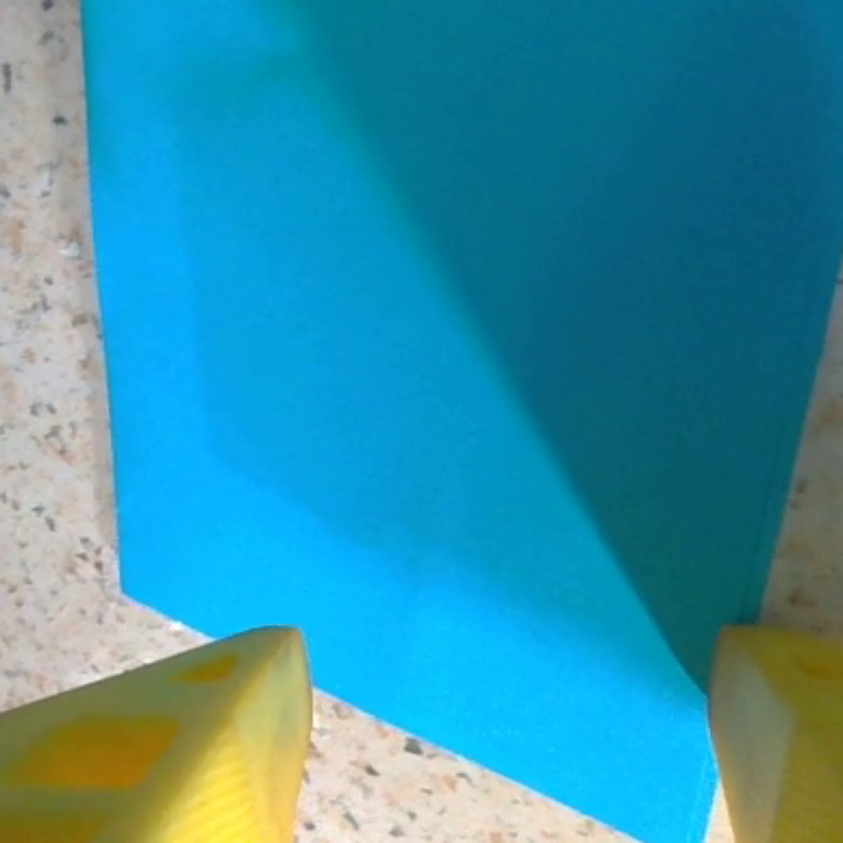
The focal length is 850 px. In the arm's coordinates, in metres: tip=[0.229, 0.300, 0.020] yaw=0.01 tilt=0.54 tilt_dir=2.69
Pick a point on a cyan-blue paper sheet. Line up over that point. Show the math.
Cyan-blue paper sheet: pixel (481, 116)
Going straight down, the gripper lands at: (549, 625)
Offset right in the image ≈ -0.006 m
Offset up in the image ≈ 0.059 m
Image right, in the arm's axes = (cos(yaw), sin(yaw)) = (cos(0.01), sin(0.01)) = (1.000, 0.010)
Image up, in the arm's axes = (-sin(yaw), cos(yaw)) = (-0.010, 1.000)
Move = offset right × image right + offset up × image up = -0.006 × (1.000, 0.010) + 0.059 × (-0.010, 1.000) = (-0.007, 0.059) m
Target = tip + move = (0.229, 0.300) + (-0.007, 0.059) = (0.222, 0.359) m
Length of the move = √((-0.007)² + 0.059²) = 0.059 m
Lined up to begin with (within 0.02 m)? 0.059 ≥ 0.02, so no
